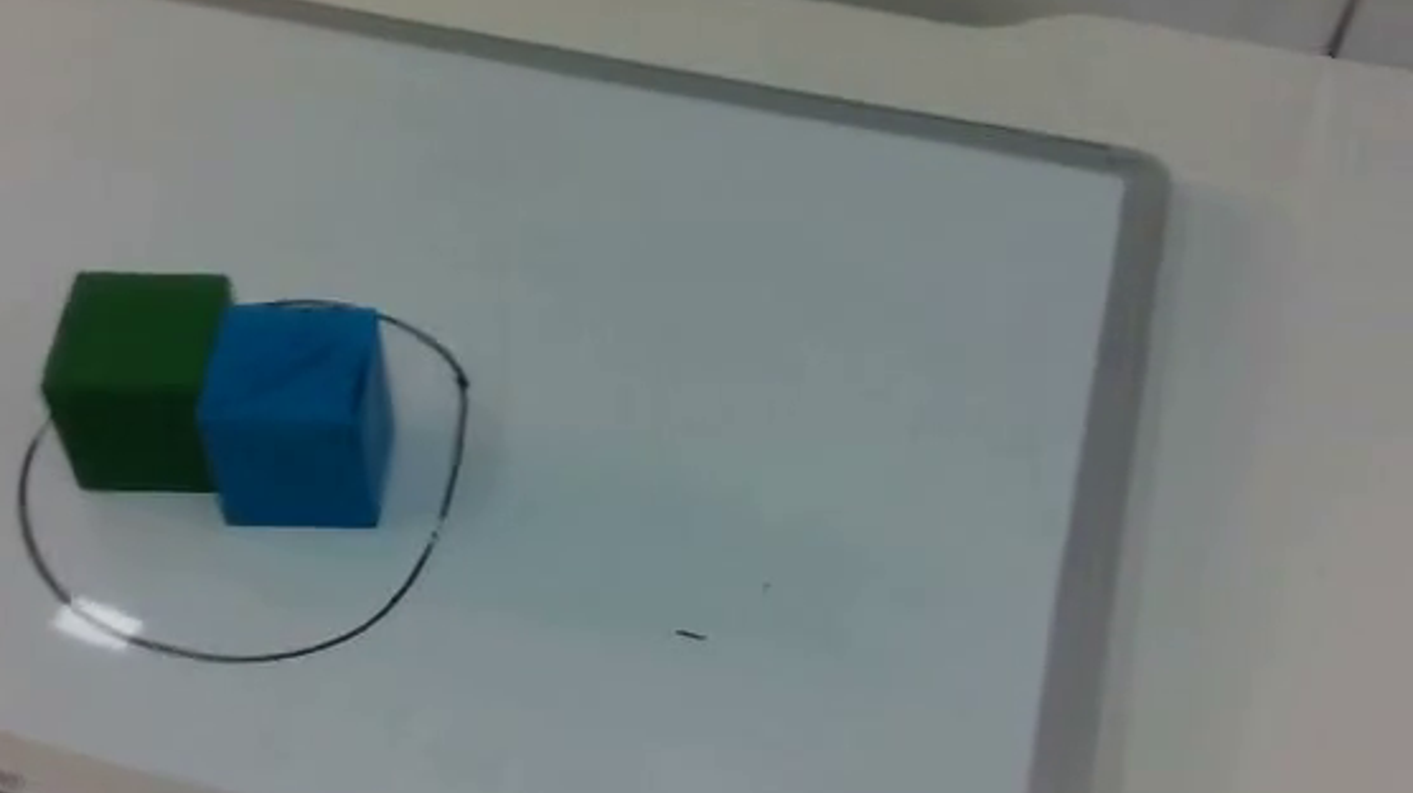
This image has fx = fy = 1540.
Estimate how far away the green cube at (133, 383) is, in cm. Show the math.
Actual size ≈ 6.7 cm
Edge pixels: (131, 490), (137, 274)
Size in pixels = √((137 − 131)² + (490 − 274)²) = 216 px
Depth = focal length × actual size ÷ size in pixels = 1540 × 6.7 ÷ 216 = 47.8 cm
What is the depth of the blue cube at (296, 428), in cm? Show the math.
Actual size ≈ 6.7 cm
Edge pixels: (296, 303), (296, 524)
Size in pixels = 524 − 303 = 221 px
Depth = focal length × actual size ÷ size in pixels = 1540 × 6.7 ÷ 221 = 46.7 cm
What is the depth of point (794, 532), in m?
0.48
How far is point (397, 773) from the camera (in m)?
0.43
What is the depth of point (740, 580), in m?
0.47
